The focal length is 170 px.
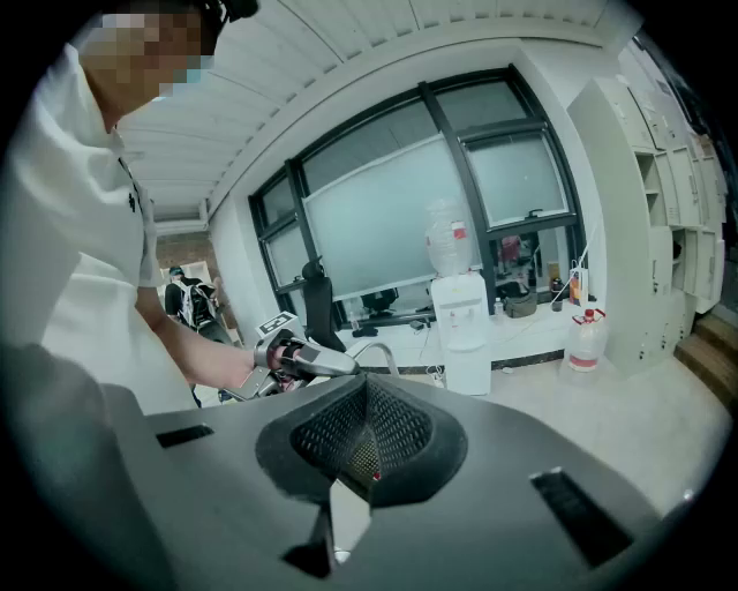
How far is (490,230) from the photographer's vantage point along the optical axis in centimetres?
113.0

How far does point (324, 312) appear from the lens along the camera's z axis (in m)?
1.158

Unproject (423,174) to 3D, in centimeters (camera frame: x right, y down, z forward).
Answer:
(43.4, -98.6, 120.0)

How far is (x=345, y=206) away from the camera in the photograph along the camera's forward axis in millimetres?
1482

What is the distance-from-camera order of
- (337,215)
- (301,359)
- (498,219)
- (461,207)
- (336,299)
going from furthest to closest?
(336,299)
(337,215)
(498,219)
(461,207)
(301,359)

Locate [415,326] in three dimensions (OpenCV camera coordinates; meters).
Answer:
(0.396, 0.250, 1.465)

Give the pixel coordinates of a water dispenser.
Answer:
[464, 329]

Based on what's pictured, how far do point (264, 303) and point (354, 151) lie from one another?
6.089ft

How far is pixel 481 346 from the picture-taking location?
893mm

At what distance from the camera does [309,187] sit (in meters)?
1.565

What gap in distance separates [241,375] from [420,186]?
61.32 inches

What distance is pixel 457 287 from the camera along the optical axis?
85.2cm

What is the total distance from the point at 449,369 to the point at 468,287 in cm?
54.2

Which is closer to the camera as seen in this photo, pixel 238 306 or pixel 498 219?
pixel 498 219

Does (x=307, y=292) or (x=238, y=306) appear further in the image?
(x=238, y=306)

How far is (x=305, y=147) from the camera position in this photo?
52.77 inches

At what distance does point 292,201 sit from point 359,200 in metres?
0.766

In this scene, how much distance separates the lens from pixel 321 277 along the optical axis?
1181mm
